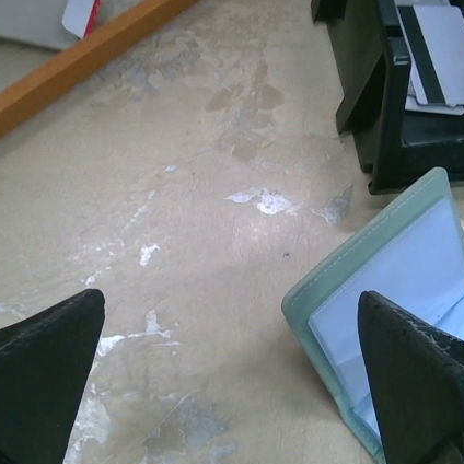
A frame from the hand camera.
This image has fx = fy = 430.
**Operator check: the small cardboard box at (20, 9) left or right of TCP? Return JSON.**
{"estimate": "left"}

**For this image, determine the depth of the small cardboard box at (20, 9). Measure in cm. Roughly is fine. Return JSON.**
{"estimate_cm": 25}

